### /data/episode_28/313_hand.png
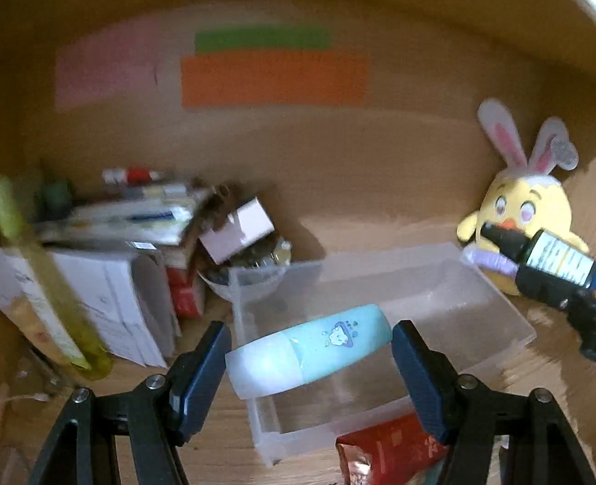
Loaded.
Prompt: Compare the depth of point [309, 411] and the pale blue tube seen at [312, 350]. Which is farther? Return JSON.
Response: {"answer": "point [309, 411]"}

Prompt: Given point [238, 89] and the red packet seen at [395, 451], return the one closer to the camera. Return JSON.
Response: {"answer": "red packet seen at [395, 451]"}

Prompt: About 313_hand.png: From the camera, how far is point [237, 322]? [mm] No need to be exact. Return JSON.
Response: {"answer_mm": 207}

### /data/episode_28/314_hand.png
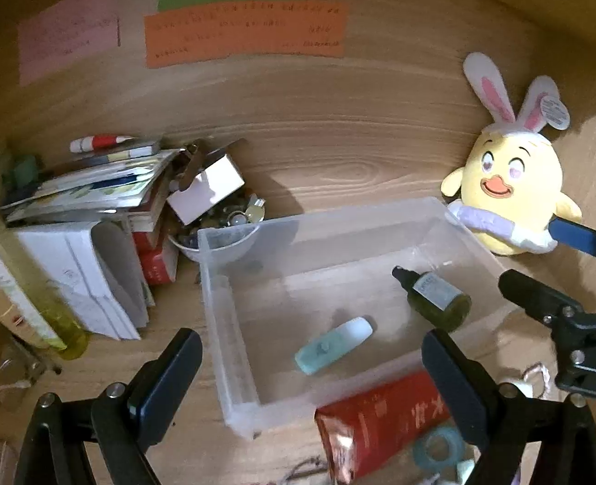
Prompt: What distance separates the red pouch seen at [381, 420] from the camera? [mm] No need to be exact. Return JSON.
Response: {"answer_mm": 152}

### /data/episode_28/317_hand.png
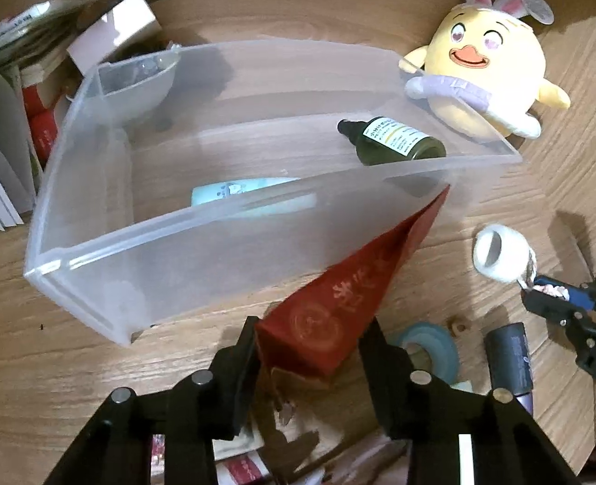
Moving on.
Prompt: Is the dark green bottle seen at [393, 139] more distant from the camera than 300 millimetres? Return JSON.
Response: {"answer": false}

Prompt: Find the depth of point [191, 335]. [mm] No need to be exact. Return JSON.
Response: {"answer_mm": 126}

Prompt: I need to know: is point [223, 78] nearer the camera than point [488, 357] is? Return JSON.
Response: {"answer": false}

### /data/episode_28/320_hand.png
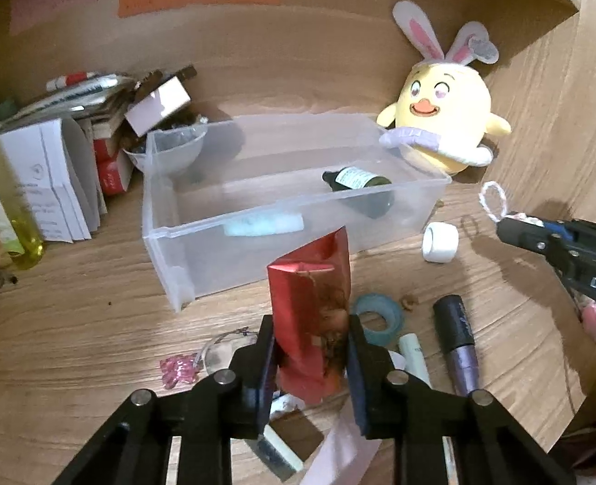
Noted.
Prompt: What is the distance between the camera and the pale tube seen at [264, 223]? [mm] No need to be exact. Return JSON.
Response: {"answer_mm": 179}

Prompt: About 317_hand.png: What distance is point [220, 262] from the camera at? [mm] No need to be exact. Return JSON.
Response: {"answer_mm": 101}

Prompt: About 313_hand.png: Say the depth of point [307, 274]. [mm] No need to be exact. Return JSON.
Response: {"answer_mm": 279}

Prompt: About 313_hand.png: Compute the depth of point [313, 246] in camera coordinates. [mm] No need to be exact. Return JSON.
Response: {"answer_mm": 391}

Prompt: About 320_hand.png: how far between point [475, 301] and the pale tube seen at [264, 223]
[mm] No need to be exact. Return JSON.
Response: {"answer_mm": 207}

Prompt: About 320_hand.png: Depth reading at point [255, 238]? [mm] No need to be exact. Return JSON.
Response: {"answer_mm": 186}

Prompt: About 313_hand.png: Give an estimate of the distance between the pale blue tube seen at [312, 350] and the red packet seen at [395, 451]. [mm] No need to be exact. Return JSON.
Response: {"answer_mm": 128}

